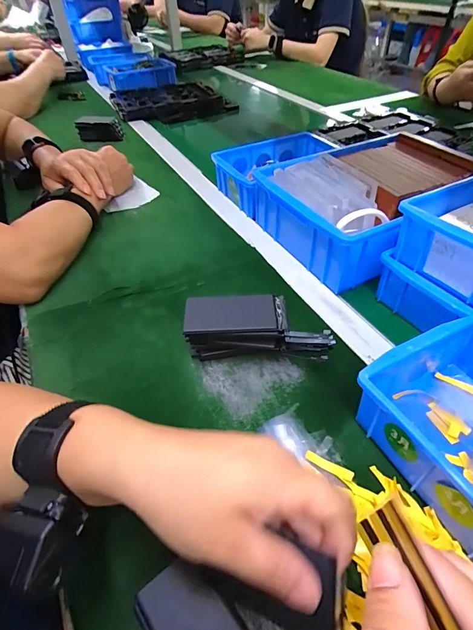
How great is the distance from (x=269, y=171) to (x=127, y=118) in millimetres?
637

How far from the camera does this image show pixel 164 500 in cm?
16.4

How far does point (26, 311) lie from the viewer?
0.41 m

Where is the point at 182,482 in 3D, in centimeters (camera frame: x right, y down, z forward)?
(-2.5, 7.8, 16.4)

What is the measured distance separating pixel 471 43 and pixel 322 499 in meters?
1.20

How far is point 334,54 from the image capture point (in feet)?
4.55

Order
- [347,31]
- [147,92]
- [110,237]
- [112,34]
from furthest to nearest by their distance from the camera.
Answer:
[112,34] → [347,31] → [147,92] → [110,237]

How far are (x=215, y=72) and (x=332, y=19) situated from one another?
20.65 inches

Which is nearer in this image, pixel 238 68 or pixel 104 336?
pixel 104 336

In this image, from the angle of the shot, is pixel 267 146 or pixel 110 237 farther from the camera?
pixel 267 146

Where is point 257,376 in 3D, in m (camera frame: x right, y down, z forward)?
(0.021, 0.059, 0.338)

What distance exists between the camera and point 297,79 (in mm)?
1240

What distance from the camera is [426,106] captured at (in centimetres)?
98.4

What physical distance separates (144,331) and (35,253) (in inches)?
6.18

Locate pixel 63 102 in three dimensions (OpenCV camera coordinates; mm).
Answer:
(-537, -661, 1088)

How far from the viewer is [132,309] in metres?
0.41

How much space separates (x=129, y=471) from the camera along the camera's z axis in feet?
0.57

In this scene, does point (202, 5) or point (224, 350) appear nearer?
point (224, 350)

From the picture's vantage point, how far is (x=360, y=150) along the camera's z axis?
544 millimetres

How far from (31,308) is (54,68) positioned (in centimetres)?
100.9

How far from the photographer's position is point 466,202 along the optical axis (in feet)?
1.23

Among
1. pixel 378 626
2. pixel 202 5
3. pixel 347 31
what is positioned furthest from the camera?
pixel 202 5

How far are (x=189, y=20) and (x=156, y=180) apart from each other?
207.5 cm
